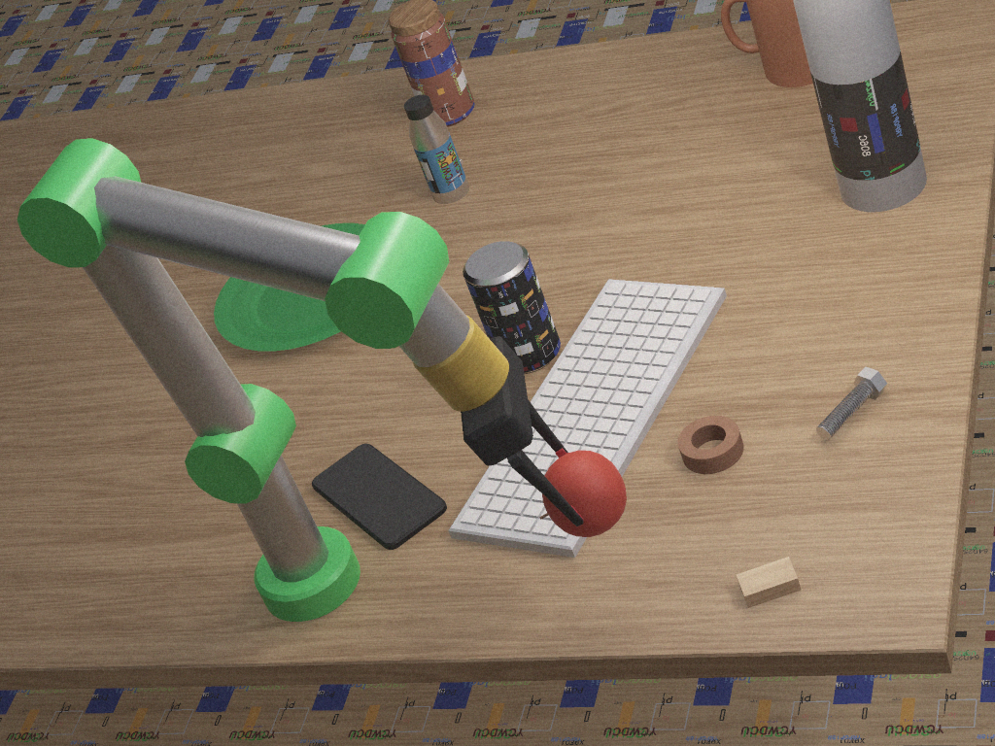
| greater camera distance (the jar seen at (x=431, y=59), the block seen at (x=769, y=582)) | jar |
| the bolt seen at (x=852, y=401) distance to camera (centimetres) | 187 |
| camera range to the can seen at (x=512, y=302) (centimetres) | 201 |
| lens-to-point (x=146, y=152) distance (centimetres) | 263 |
| spatial distance the can seen at (x=512, y=302) to the jar seen at (x=431, y=59) (centimetres) | 50 |
| point (x=100, y=244) depth from viewpoint (centimetres) | 164 |
| nearest pick (point (x=87, y=286), point (x=431, y=440)) | point (x=431, y=440) |
| farther one between point (x=235, y=408) and point (x=694, y=302) | point (x=694, y=302) |
